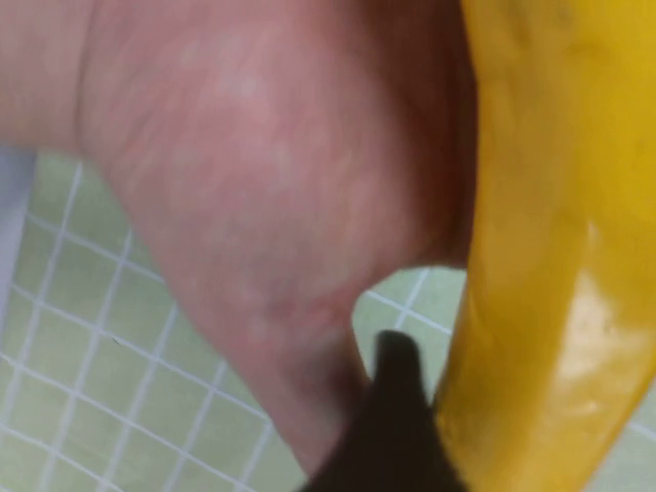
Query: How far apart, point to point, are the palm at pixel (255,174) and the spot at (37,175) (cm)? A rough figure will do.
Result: 33 centimeters
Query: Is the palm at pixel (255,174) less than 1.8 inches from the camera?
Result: no
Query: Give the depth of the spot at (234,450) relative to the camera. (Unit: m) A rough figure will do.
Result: 0.39 meters
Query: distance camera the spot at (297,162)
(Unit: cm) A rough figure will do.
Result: 10 centimeters
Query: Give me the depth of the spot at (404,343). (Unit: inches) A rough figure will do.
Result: 4 inches
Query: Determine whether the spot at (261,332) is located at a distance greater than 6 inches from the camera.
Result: no
